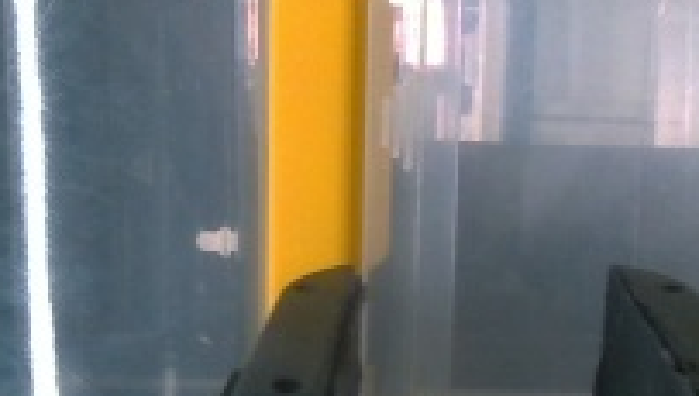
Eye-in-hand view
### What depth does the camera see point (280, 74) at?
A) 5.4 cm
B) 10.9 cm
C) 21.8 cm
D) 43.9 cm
B) 10.9 cm

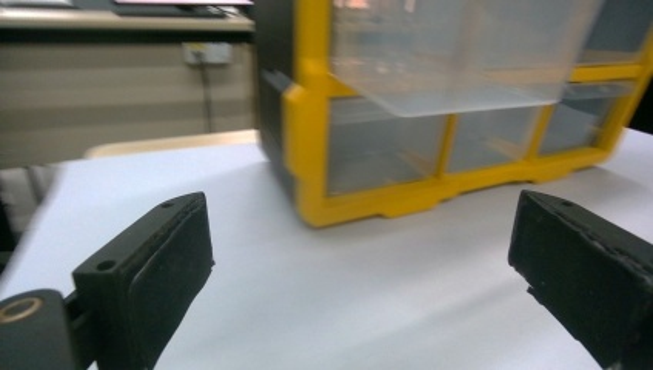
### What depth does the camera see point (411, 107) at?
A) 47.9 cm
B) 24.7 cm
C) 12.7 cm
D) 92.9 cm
B) 24.7 cm

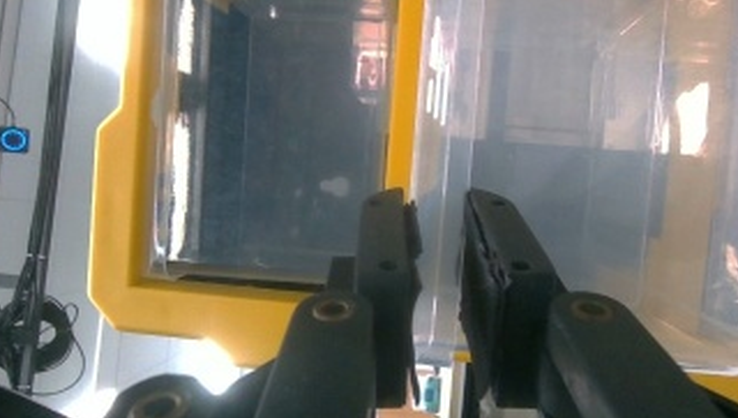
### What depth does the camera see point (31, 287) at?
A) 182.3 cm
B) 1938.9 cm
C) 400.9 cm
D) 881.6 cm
A) 182.3 cm

